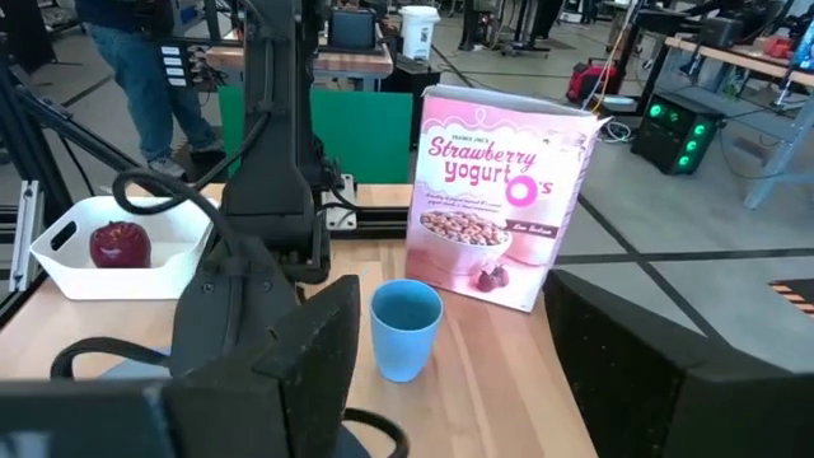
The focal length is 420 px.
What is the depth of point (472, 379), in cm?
49.0
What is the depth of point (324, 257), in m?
0.288
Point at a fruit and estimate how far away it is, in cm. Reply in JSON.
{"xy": [120, 247], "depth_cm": 53.4}
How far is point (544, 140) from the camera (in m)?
0.467
